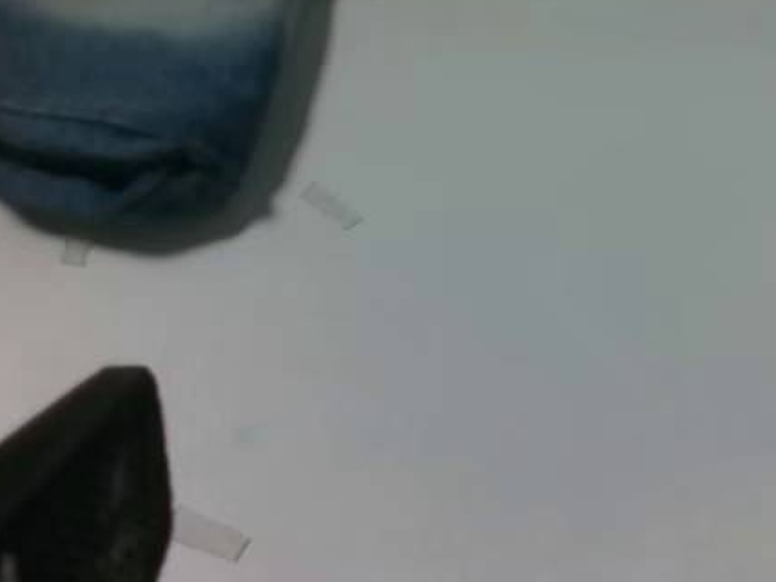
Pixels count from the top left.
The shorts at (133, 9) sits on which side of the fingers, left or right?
Left, I think.
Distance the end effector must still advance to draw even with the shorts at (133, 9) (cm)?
That'd be 39.6 centimetres.
